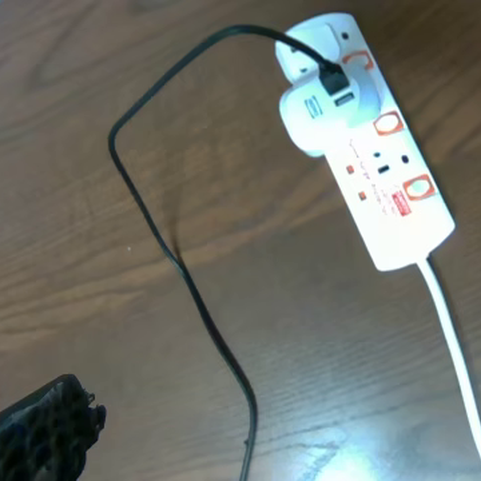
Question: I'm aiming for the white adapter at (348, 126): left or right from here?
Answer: right

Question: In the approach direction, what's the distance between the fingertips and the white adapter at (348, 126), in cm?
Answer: 23.5

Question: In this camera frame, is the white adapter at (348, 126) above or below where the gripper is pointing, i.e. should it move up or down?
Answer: up

